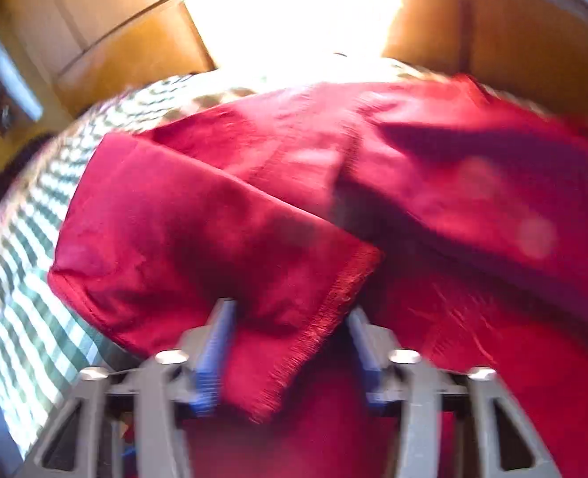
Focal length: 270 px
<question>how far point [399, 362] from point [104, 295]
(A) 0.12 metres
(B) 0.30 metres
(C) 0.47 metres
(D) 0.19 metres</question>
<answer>(A)</answer>
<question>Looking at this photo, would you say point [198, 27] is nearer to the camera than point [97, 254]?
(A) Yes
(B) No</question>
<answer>(B)</answer>
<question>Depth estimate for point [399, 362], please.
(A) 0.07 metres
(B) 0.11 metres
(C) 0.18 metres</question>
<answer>(A)</answer>
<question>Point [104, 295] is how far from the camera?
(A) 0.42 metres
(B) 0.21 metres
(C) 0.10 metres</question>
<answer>(C)</answer>
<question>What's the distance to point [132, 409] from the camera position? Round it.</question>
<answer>0.06 metres</answer>
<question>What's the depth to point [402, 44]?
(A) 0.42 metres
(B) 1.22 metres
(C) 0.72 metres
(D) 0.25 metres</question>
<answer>(D)</answer>
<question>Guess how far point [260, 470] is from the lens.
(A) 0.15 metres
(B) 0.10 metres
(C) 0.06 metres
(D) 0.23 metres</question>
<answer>(B)</answer>
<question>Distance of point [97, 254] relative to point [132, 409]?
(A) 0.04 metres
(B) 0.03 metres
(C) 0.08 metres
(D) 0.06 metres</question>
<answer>(C)</answer>
